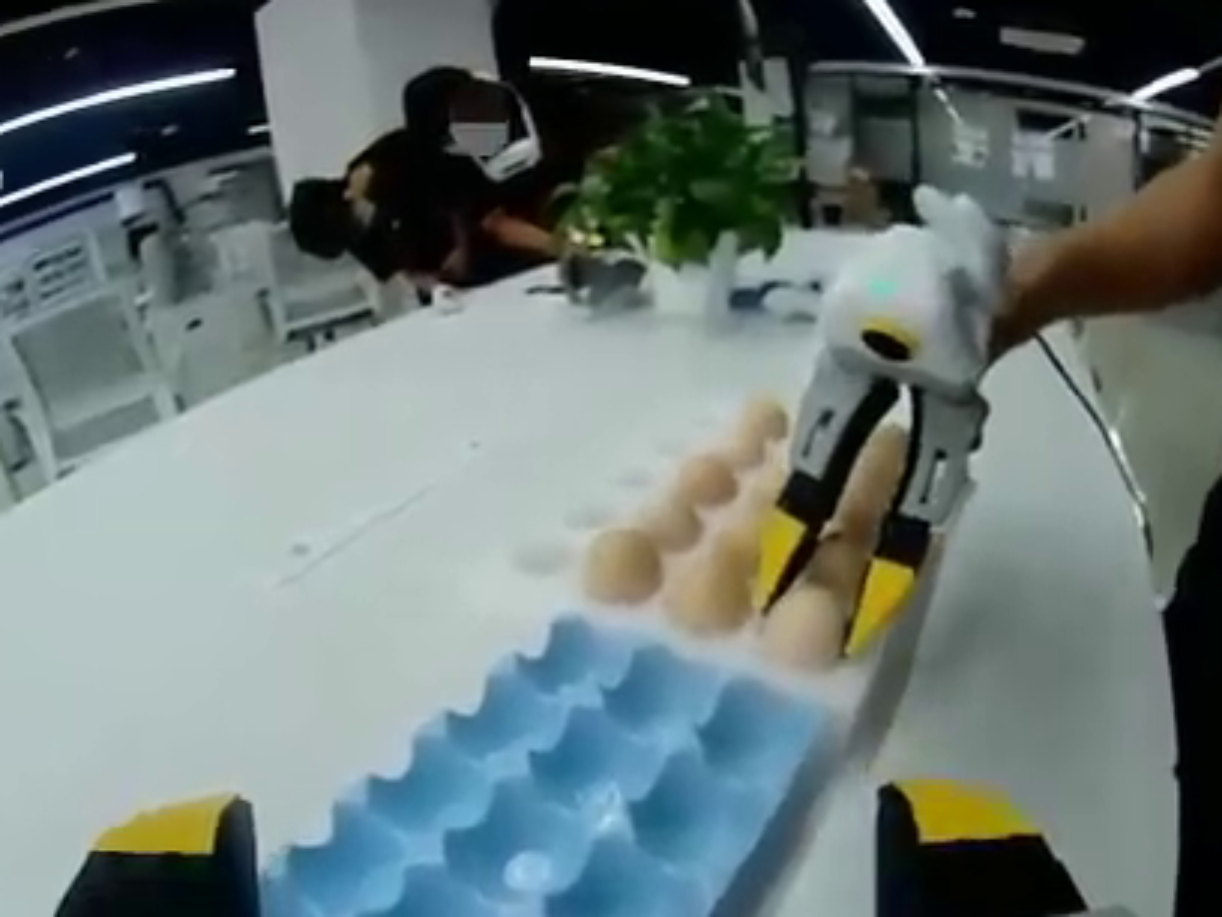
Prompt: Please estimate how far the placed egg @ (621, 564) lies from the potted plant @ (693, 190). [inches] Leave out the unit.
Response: 25.3

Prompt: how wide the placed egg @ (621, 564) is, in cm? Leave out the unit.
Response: 4.0

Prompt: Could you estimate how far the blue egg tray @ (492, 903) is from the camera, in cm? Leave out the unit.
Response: 19.2

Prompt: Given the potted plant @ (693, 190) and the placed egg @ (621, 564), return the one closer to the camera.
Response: placed egg

